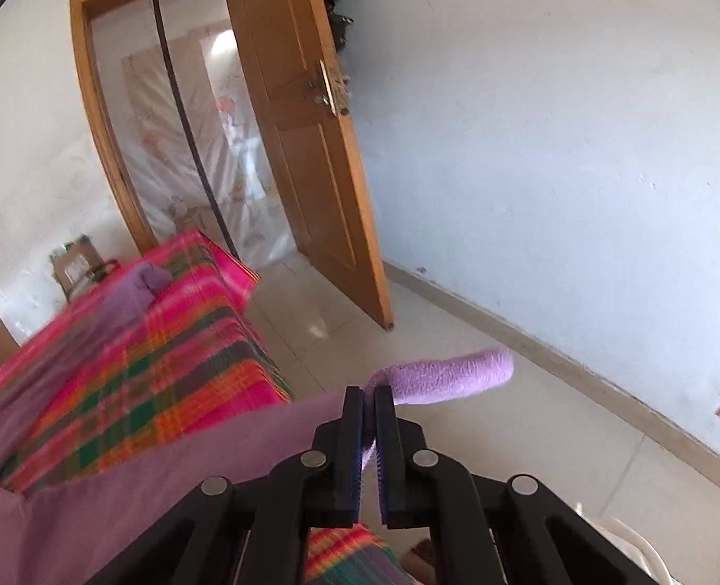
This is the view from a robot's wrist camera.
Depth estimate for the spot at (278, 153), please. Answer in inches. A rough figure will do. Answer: 58 inches
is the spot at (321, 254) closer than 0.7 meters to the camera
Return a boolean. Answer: false
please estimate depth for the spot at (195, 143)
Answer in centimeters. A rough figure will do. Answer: 146 centimeters
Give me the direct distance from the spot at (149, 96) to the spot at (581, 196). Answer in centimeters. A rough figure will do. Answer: 191 centimeters
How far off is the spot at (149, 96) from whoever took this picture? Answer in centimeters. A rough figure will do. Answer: 119 centimeters
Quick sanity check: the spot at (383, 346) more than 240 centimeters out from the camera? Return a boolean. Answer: false
